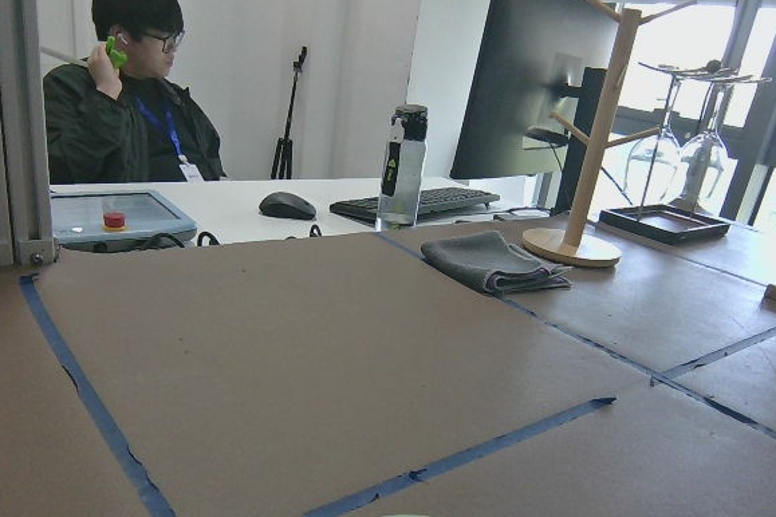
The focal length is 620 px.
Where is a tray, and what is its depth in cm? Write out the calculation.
Location: (662, 223)
Opposite edges: (607, 209), (715, 236)
Size in the image = sqrt((715 - 607)^2 + (236 - 209)^2) = 111 px
True size ≈ 18.0 cm
Distance from the camera = focal length * true size / size in the image = 620 * 18.0 / 111 = 100.5 cm
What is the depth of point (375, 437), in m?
0.38
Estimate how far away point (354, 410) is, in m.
0.40
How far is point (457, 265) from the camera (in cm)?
66.7
